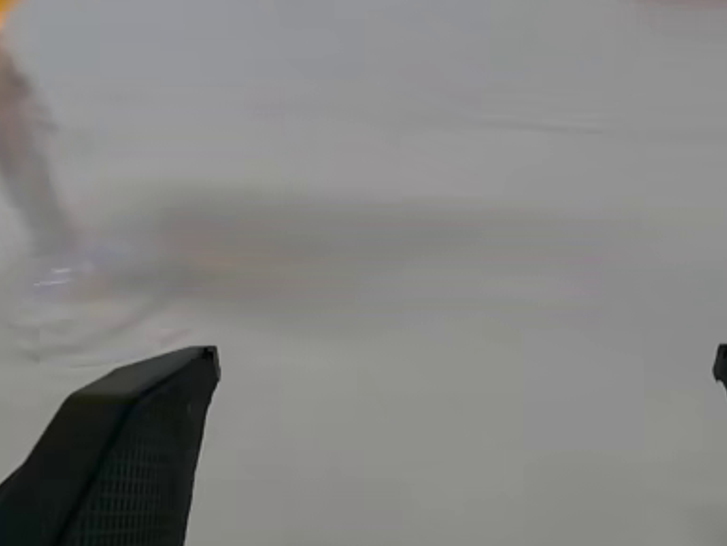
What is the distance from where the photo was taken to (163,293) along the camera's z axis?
9.73 inches

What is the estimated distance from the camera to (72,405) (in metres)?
0.075

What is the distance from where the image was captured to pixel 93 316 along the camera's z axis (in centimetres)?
24.3

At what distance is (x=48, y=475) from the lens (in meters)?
0.066

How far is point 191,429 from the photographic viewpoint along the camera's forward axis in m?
0.092

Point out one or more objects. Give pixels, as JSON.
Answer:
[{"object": "glass stem", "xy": [4, 150]}]

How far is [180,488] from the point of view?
86 millimetres

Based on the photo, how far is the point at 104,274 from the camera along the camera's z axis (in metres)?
0.261

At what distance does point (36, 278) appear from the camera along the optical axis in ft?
0.875
